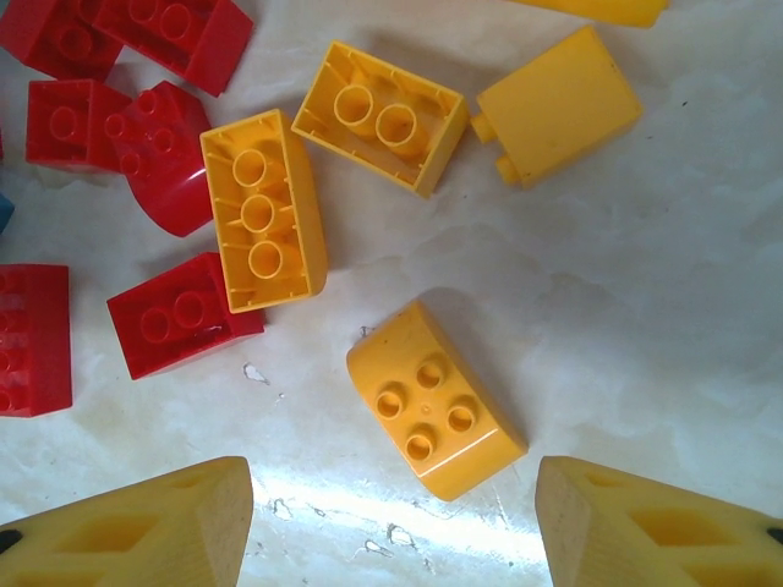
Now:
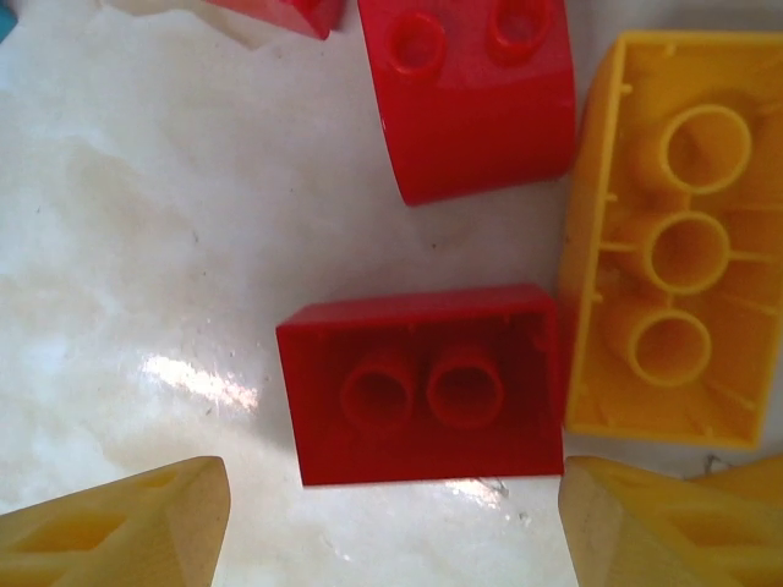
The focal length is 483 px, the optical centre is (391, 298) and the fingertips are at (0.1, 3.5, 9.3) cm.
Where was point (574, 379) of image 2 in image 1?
[226, 287]
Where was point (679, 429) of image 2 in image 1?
[279, 297]
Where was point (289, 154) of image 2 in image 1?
[130, 229]
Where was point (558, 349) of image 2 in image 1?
[217, 275]
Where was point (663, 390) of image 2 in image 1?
[269, 280]
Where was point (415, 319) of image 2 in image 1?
[164, 281]
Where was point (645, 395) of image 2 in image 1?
[262, 285]
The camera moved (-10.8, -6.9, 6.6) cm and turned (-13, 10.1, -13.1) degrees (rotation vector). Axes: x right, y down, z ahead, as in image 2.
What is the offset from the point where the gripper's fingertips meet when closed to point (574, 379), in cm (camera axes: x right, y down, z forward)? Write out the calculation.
Match in image 1: (226, 287)
Lens distortion: small
With the camera's turn undone = (226, 287) rotated by (13, -10.1, 13.1) degrees = (136, 117)
Disparity in x = 136 − 574 = -438 px
Pixels from centre = 136 − 391 = -255 px
Depth = (focal length × move right − pixels from centre × move ahead) / disparity = (483 × (-10.8) − (-255) × 6.6) / (-438) = (-5216.4 − (-1683)) / (-438) = -3533.4 / (-438) = 8.1 cm
Right of the camera = (x − centre x) × depth / focal length = (574 − 391) × 8.1 / 483 = 3.1 cm
Down from the camera = (y − centre y) × depth / focal length = (379 − 298) × 8.1 / 483 = 1.4 cm
Offset = (right, down, depth) − fingertips = (3.1, 1.4, 8.1) − (0.1, 3.5, 9.3) = (3.0, -2.1, -1.2) cm
Between the fingers? no
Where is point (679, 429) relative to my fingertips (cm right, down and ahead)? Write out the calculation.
Match in image 1: (279, 297)
Lens distortion: small
With the camera's turn undone = (279, 297) rotated by (13, -10.1, 13.1) degrees = (196, 144)
Disparity in x = 196 − 679 = -483 px
Pixels from centre = 196 − 391 = -195 px
Depth = (focal length × move right − pixels from centre × move ahead) / disparity = (483 × (-10.8) − (-195) × 6.6) / (-483) = (-5216.4 − (-1287)) / (-483) = -3929.4 / (-483) = 8.1 cm
Right of the camera = (x − centre x) × depth / focal length = (679 − 391) × 8.1 / 483 = 4.8 cm
Down from the camera = (y − centre y) × depth / focal length = (429 − 298) × 8.1 / 483 = 2.2 cm
Offset = (right, down, depth) − fingertips = (4.8, 2.2, 8.1) − (0.1, 3.5, 9.3) = (4.7, -1.3, -1.2) cm
Between the fingers? maybe
